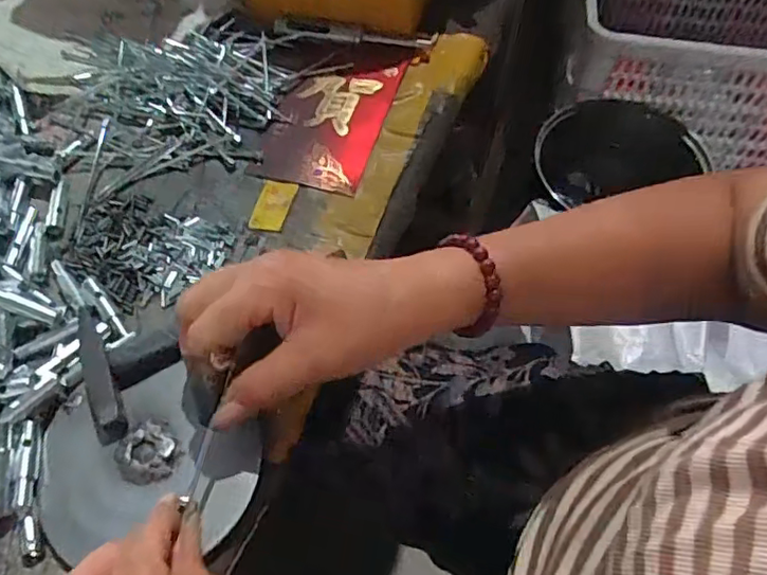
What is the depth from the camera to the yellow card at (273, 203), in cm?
43.9
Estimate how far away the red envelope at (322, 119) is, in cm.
48.9
